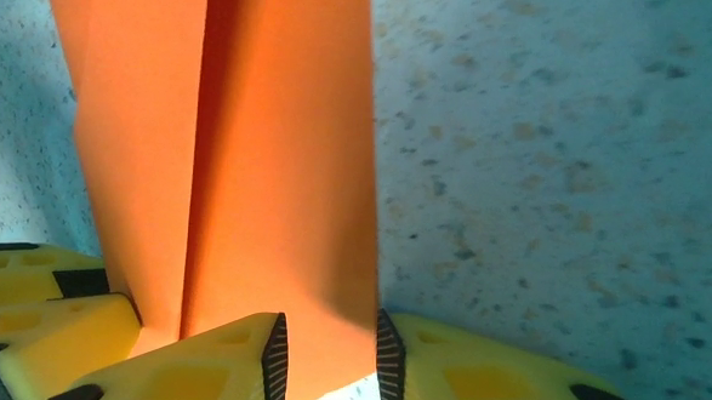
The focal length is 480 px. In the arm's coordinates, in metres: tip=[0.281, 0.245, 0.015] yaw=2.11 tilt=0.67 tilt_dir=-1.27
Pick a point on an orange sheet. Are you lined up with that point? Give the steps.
Orange sheet: pixel (263, 228)
Going straight down, the gripper lands at: (353, 318)
Offset right in the image ≈ -0.023 m
Offset up in the image ≈ 0.014 m
Image right, in the arm's axes = (cos(yaw), sin(yaw)) = (cos(2.11), sin(2.11)) = (-0.513, 0.858)
Image up, in the arm's axes = (-sin(yaw), cos(yaw)) = (-0.858, -0.513)
Move = offset right × image right + offset up × image up = -0.023 × (-0.513, 0.858) + 0.014 × (-0.858, -0.513) = (0.000, -0.027) m
Goal = tip + move = (0.281, 0.245) + (0.000, -0.027) = (0.281, 0.218) m
Distance to move = √(0.000² + (-0.027)²) = 0.027 m
Lined up (within 0.02 m)? 0.027 ≥ 0.02, so no
